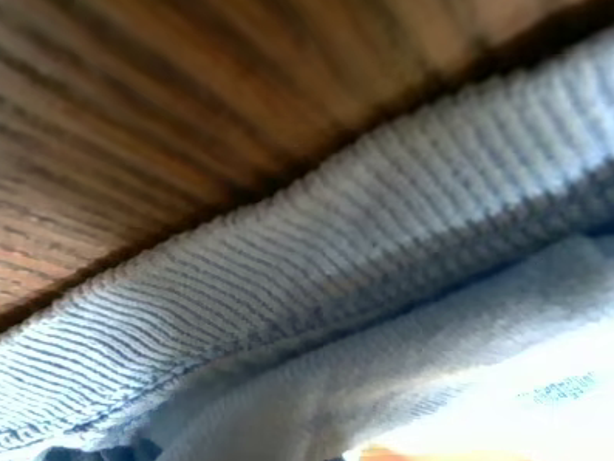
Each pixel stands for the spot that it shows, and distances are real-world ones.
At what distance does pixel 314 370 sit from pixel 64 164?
0.04 m

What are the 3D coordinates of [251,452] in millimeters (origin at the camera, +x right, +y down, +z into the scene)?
(-7, 28, 62)

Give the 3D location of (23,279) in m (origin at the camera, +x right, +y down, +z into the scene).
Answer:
(-0.028, 0.005, 0.048)

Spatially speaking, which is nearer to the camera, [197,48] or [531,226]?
[197,48]

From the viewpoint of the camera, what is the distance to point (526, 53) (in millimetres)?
38

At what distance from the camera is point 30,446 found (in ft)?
0.22

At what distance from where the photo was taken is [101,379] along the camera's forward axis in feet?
0.19

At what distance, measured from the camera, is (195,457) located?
0.06m

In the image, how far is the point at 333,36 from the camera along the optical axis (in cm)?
3.2

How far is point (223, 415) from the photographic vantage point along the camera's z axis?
0.06 m

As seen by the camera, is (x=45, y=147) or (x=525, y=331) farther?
(x=525, y=331)

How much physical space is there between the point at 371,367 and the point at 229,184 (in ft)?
0.10

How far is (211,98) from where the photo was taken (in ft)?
0.11

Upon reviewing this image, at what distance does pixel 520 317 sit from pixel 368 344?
0.02 meters

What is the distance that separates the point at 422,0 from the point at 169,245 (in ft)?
0.10

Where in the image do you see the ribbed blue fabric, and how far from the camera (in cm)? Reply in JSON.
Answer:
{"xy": [398, 218], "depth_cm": 4.7}

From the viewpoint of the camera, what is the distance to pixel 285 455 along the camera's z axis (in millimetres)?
63
